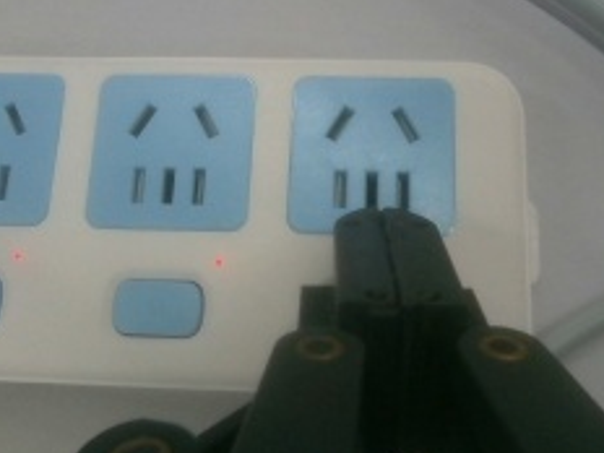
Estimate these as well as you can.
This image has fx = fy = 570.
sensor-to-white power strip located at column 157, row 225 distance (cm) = 12
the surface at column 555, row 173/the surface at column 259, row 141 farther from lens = surface at column 555, row 173
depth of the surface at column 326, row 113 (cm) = 12
